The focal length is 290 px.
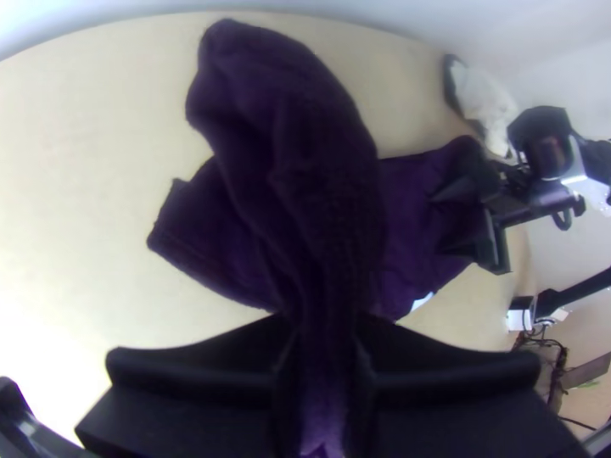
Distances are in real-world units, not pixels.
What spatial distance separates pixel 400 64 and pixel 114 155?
0.485 m

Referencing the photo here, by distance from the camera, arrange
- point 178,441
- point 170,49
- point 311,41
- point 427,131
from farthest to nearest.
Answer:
point 427,131 → point 311,41 → point 170,49 → point 178,441

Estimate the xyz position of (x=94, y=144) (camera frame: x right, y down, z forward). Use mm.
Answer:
(-184, -74, 198)

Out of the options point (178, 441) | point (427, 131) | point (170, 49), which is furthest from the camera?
point (427, 131)

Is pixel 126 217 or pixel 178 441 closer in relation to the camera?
pixel 178 441

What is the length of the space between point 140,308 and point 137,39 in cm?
27.0

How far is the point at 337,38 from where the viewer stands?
0.381 meters

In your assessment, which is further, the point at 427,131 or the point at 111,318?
the point at 427,131

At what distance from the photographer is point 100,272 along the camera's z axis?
0.190m

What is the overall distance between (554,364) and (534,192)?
3.187 ft

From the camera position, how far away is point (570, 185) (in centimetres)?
21.4

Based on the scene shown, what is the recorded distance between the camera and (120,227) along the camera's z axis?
20.4 cm

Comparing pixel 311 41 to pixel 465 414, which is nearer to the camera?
pixel 465 414

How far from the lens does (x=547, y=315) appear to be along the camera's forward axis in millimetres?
456

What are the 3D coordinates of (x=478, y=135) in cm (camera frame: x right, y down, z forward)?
(40.8, -22.7, 58.5)

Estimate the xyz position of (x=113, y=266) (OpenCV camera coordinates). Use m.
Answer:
(-0.154, 0.029, 0.196)

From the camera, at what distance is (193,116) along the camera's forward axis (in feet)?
0.819

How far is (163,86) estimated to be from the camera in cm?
23.8

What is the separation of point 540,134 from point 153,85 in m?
0.390

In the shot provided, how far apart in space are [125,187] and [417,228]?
326 millimetres

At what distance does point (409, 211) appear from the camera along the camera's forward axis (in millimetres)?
350

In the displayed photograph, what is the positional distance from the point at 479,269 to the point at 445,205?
0.209 meters

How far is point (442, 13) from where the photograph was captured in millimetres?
563
